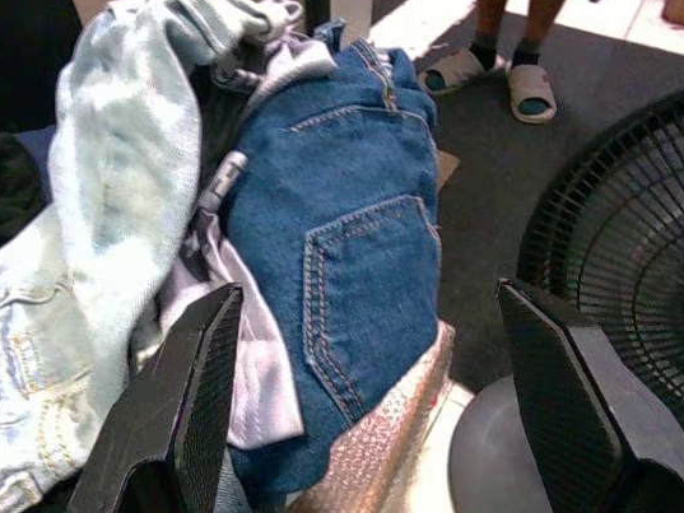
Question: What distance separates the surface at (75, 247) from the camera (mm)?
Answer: Approximately 201 millimeters.

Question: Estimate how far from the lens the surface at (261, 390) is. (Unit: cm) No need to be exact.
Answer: Around 16 centimeters.

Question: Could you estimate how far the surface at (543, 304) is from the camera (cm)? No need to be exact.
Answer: Depth: 10 centimeters.

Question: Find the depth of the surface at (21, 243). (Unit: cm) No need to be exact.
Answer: The surface at (21, 243) sits about 31 centimeters away.

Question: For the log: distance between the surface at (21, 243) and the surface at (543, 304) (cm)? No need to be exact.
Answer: About 31 centimeters, straight-line.

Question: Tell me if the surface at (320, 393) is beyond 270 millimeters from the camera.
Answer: No.

